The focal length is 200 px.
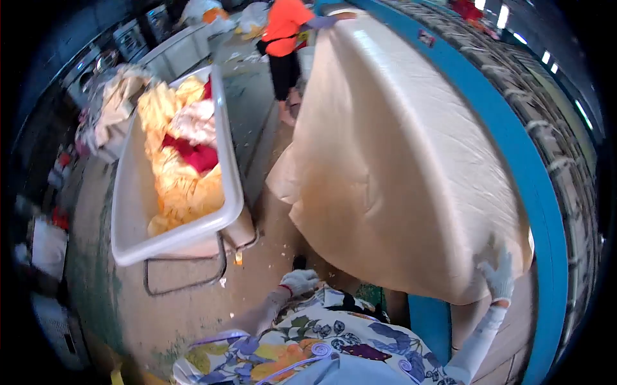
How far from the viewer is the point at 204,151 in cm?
91.1

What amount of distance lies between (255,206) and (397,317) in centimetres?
154.4

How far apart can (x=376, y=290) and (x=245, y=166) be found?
4.747 feet

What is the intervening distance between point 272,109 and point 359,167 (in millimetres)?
1082

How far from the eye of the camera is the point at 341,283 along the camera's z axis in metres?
1.21

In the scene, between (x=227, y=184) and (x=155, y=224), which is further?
(x=155, y=224)

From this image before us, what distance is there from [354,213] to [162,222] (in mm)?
1251

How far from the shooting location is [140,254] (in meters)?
0.58

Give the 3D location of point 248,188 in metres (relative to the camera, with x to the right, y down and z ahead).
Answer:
(-0.508, -0.002, 1.575)

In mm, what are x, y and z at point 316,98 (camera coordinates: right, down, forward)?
(53, -767, 1557)

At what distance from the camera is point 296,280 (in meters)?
0.53

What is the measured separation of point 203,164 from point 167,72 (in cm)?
257.1

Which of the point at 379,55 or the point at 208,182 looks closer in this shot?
the point at 379,55

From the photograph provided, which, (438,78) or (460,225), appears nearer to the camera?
(460,225)

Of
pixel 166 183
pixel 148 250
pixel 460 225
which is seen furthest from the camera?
pixel 166 183

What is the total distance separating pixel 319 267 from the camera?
4.257 ft

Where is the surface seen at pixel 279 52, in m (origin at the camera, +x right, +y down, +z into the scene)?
(-0.223, -0.992, 1.171)

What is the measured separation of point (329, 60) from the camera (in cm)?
138.7

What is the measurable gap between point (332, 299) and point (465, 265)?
14.51 inches

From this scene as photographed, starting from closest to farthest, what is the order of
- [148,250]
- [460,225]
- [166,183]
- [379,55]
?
[460,225], [148,250], [379,55], [166,183]

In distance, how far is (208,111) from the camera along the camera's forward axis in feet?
3.41

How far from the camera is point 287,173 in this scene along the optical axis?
1618 mm

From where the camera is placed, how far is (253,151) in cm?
170.8
